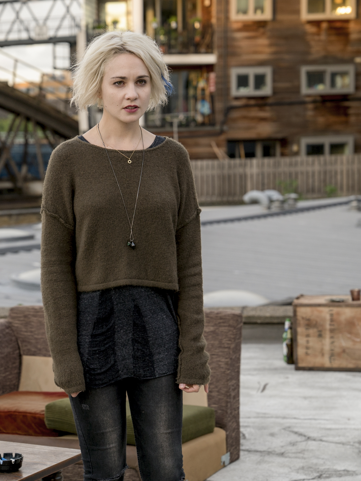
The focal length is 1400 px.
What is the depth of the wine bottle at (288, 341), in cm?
710.3
